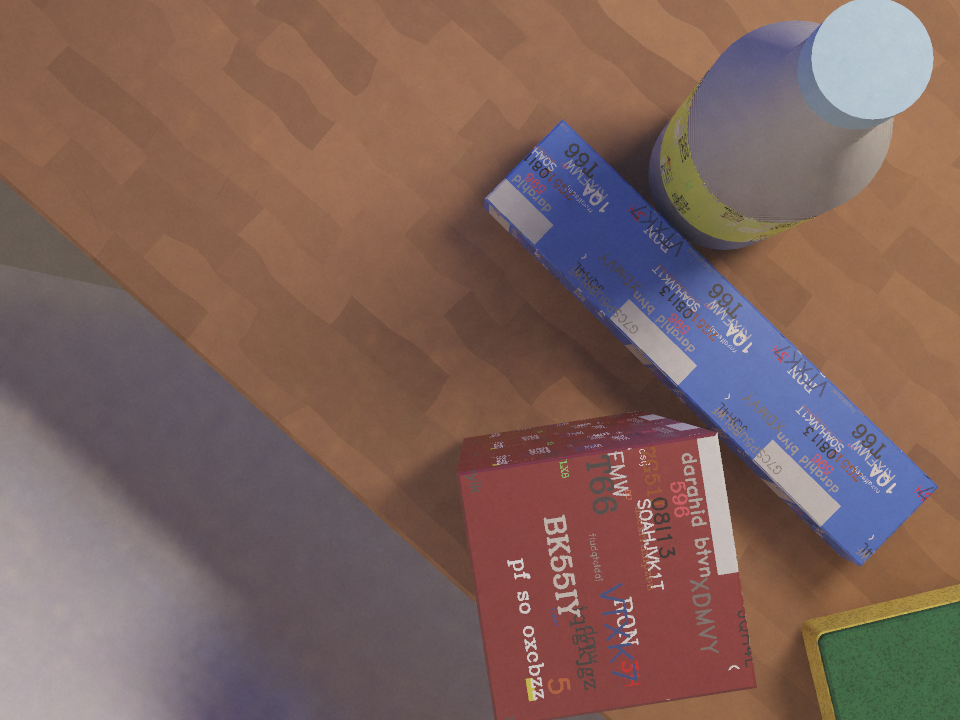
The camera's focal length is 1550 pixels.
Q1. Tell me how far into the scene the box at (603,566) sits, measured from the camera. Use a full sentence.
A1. The picture puts the box at (603,566) at a depth of 0.41 metres.

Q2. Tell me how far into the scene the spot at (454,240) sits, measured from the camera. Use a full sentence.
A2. The picture puts the spot at (454,240) at a depth of 0.61 metres.

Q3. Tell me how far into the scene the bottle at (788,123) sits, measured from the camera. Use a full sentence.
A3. The picture puts the bottle at (788,123) at a depth of 0.42 metres.

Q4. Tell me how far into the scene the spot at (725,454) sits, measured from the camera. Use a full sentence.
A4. The picture puts the spot at (725,454) at a depth of 0.61 metres.

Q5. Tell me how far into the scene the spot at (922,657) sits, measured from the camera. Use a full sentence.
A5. The picture puts the spot at (922,657) at a depth of 0.58 metres.

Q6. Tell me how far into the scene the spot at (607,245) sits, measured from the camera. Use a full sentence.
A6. The picture puts the spot at (607,245) at a depth of 0.58 metres.

